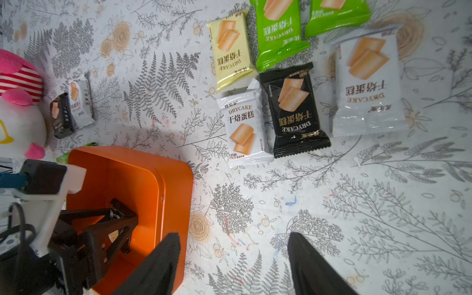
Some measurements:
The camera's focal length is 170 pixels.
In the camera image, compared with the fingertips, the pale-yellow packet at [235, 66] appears higher.
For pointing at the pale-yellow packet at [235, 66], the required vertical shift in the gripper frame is up.
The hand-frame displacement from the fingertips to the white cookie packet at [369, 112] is 12.0 cm right, 4.8 cm up and 8.3 cm forward.
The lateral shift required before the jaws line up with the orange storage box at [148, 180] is 13.8 cm left.
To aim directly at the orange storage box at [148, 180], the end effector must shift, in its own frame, down.
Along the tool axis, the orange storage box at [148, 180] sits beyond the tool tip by 15.1 cm.
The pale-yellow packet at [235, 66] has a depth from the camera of 19.0 cm.
